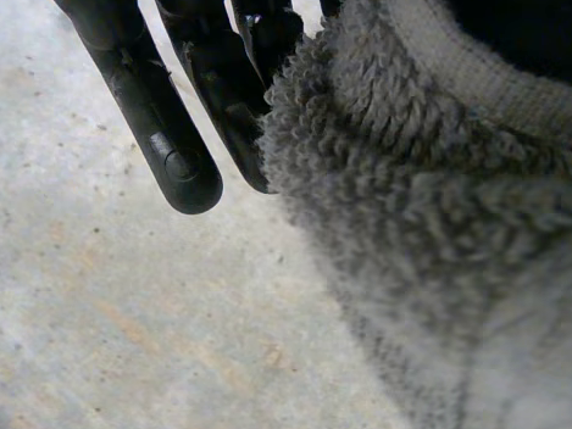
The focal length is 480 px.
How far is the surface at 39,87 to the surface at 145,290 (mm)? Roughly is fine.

About 397 mm

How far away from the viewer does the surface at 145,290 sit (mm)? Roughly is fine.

About 736 mm

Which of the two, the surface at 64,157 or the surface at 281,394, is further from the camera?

The surface at 64,157

